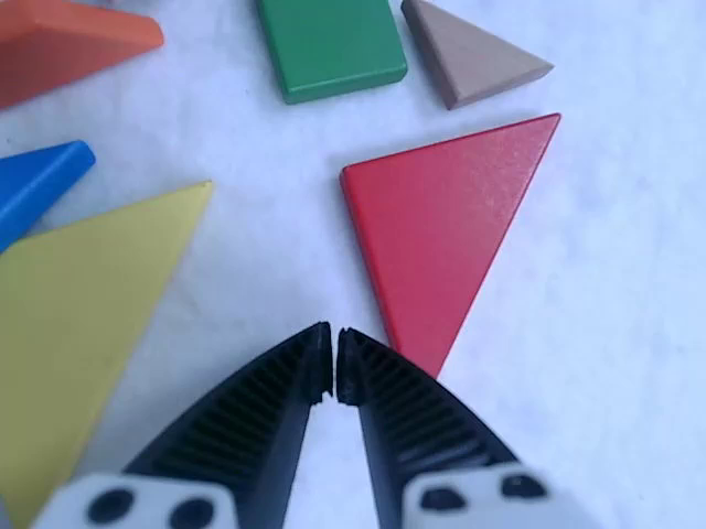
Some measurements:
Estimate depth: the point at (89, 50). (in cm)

~11.3 cm.

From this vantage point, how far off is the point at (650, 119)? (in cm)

~15.9 cm.

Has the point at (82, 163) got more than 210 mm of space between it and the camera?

No.

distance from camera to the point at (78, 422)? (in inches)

~4.7 in.

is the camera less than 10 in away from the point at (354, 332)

Yes.

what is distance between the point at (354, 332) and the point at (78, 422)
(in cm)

~6.9 cm.

